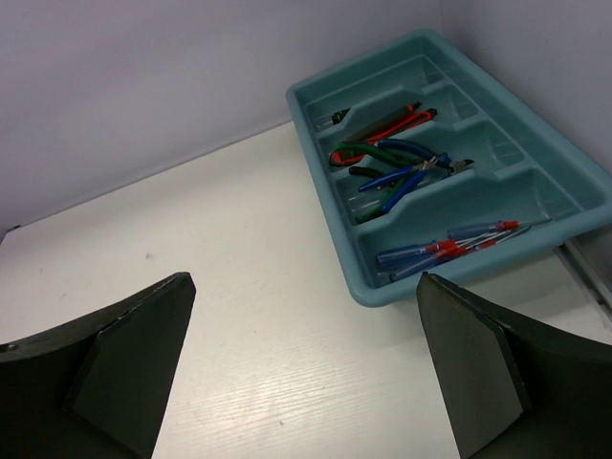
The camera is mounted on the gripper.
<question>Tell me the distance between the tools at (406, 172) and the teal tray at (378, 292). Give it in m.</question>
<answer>Straight line: 0.223 meters.</answer>
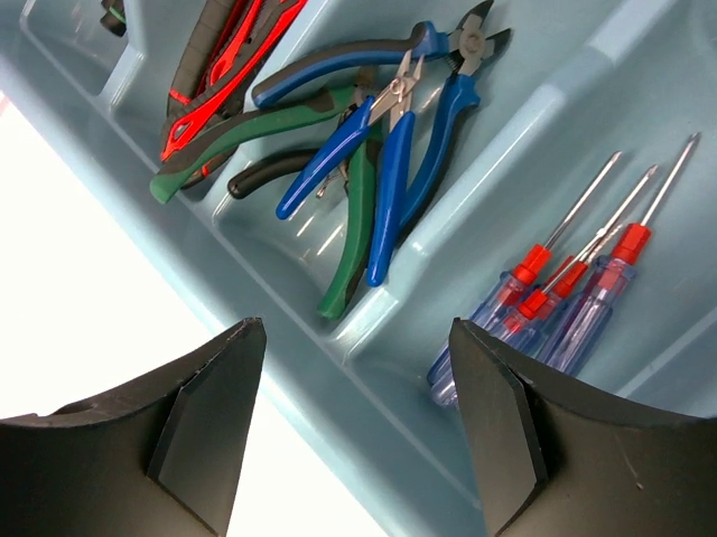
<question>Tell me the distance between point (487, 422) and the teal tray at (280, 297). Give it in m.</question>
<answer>Straight line: 0.173 meters.</answer>
